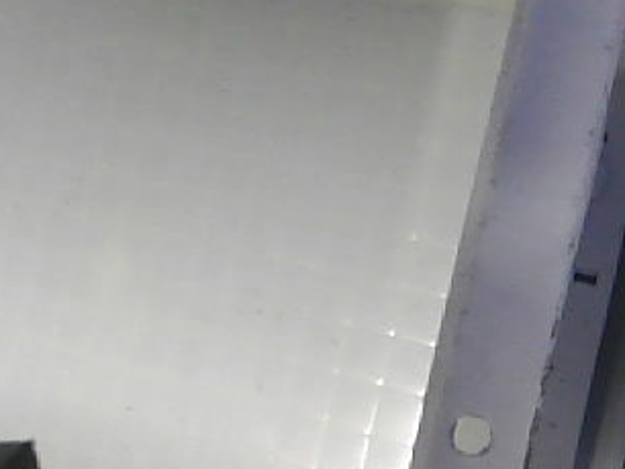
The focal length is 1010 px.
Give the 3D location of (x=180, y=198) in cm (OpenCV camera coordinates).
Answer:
(-5.1, -1.4, 39.9)

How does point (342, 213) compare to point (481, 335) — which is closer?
point (481, 335)

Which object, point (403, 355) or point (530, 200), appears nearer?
point (530, 200)

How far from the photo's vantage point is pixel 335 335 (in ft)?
1.224

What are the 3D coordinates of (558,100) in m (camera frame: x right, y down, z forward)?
(0.038, -0.021, 0.154)

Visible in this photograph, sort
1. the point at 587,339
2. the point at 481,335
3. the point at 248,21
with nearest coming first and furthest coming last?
the point at 481,335 → the point at 587,339 → the point at 248,21

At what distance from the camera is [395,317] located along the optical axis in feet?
1.204

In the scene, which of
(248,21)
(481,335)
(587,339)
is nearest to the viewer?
(481,335)

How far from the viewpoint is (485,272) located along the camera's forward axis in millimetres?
153

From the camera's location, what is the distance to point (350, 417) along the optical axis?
36.8 centimetres

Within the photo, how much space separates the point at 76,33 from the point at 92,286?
0.105 meters

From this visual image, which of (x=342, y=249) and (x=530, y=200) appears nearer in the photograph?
(x=530, y=200)

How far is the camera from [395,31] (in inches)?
14.92

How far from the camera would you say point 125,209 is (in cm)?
40.5

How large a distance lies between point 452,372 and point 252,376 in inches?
9.25

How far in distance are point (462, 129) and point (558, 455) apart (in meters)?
0.120

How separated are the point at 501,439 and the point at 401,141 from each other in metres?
0.233

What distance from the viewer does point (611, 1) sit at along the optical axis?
154 mm

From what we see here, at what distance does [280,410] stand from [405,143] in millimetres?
110

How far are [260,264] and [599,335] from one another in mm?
128

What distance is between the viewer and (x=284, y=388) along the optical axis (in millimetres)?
377

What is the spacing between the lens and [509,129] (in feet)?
0.508

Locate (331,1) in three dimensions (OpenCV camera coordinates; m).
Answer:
(0.008, -0.090, 0.388)
